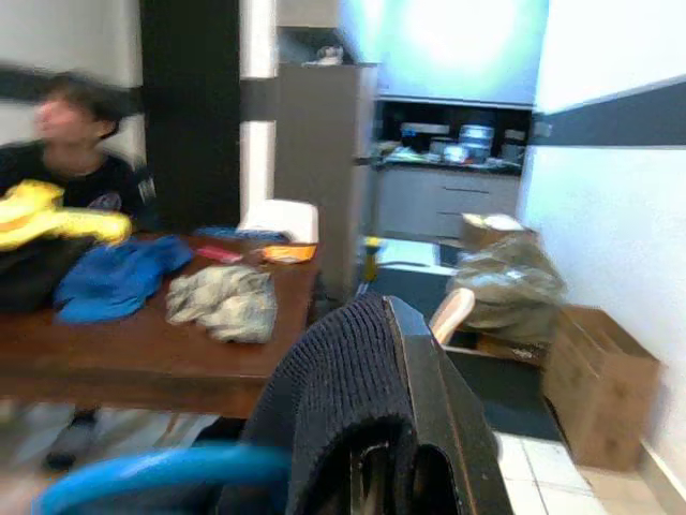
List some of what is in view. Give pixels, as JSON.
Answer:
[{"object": "person", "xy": [70, 141]}]

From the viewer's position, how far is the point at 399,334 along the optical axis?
0.078m

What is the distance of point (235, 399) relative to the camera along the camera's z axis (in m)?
0.571

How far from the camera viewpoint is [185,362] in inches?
22.82

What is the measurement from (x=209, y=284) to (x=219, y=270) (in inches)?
1.95

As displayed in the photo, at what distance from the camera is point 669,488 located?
3.787 ft

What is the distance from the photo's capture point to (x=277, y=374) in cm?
9.7

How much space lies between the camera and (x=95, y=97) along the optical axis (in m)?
1.110

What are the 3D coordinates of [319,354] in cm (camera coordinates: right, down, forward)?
(-0.4, 1.9, 8.0)

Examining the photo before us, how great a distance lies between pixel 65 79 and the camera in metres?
1.084

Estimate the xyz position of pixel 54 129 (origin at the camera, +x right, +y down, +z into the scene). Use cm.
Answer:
(-72.2, -31.2, 108.1)

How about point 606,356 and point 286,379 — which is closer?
point 286,379

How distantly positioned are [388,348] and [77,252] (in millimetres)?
820

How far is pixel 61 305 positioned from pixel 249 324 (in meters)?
0.335

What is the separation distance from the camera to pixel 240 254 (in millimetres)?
1034

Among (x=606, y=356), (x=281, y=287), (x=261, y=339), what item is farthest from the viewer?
(x=606, y=356)

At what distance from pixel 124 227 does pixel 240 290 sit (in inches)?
11.88

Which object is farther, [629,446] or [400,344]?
[629,446]
